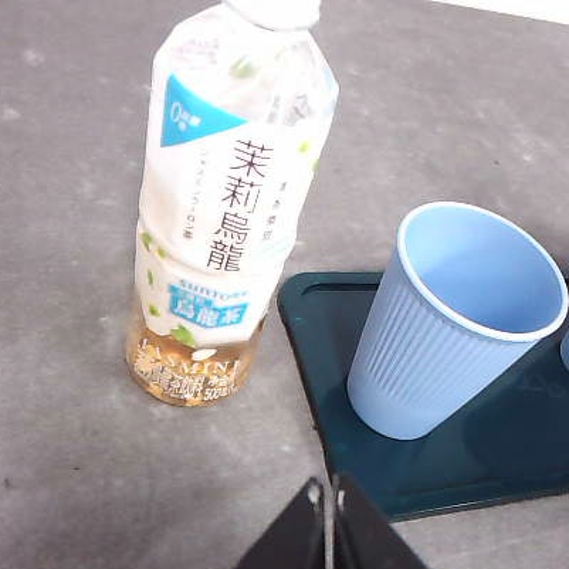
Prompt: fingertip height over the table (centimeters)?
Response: 17.8

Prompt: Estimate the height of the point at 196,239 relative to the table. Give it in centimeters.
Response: 11.1

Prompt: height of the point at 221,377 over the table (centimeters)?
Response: 1.9

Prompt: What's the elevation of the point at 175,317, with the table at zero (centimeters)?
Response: 6.3

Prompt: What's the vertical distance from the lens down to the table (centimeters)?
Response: 28.7

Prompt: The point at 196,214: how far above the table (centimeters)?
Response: 12.3

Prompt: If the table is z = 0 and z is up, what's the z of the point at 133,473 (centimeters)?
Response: 0.0

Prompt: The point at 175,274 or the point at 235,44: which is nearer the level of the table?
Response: point at 175,274

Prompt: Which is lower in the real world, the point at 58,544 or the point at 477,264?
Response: point at 58,544

